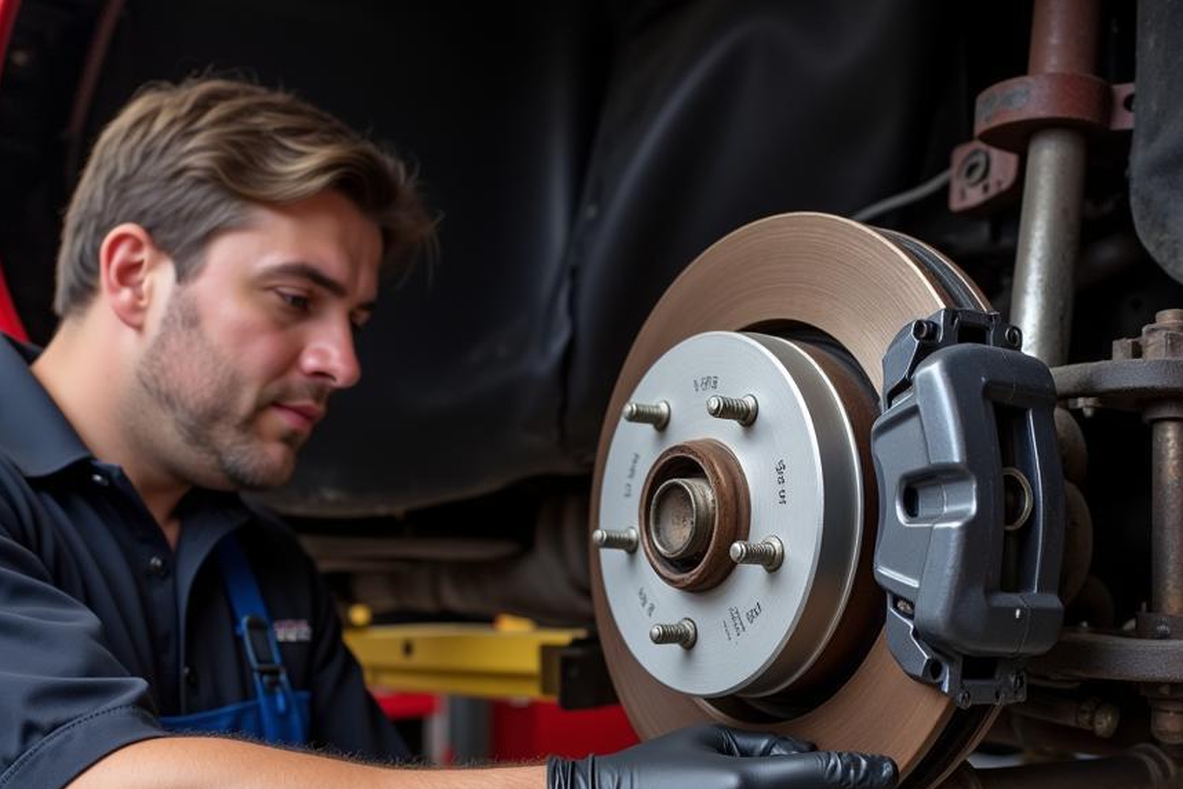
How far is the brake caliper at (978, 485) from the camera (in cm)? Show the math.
Endpoints: (963, 310), (971, 705)
True span ~ 14.3 cm
Span in pixels = sqrt((971 - 963)**2 + (705 - 310)**2) = 395 px
Focal length ~ 1360 px
Distance = focal length * true span / span in pixels = 1360 * 14.3 / 395 = 49.2 cm
